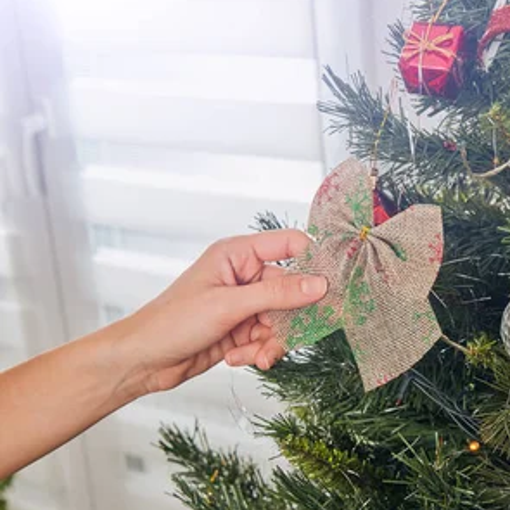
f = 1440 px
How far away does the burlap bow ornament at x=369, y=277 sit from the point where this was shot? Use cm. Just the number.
90.3
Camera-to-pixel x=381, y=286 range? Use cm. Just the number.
89.6
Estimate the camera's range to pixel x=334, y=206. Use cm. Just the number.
91.6
